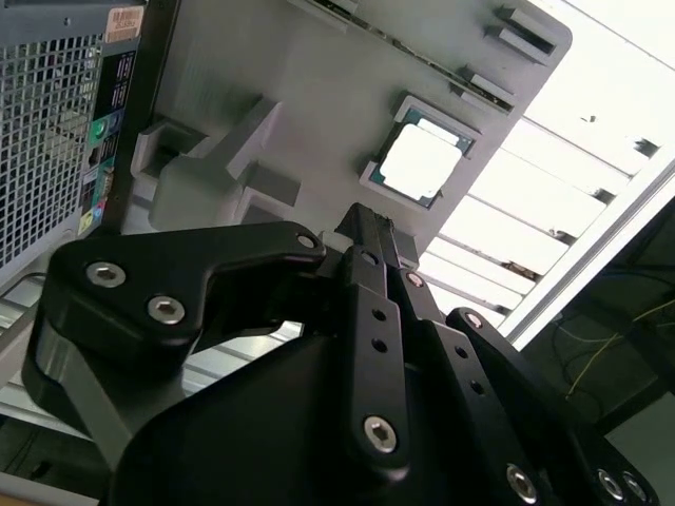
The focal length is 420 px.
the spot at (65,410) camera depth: 3.1 inches
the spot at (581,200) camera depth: 11.9 inches
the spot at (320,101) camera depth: 10.6 inches
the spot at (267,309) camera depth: 4.2 inches
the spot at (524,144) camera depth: 11.2 inches
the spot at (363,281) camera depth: 4.2 inches
